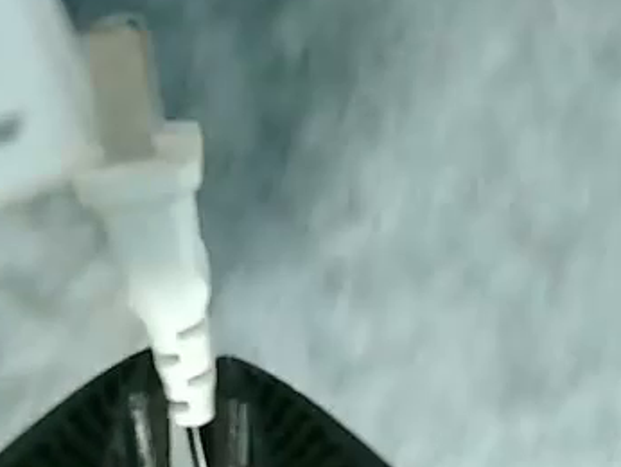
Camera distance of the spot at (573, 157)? 5.5 inches.
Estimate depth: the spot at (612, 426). 6.5 inches.
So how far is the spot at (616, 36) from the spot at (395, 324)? 2.4 inches.
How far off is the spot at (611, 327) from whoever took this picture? 6.1 inches.
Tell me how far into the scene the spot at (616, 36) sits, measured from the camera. 5.2 inches.
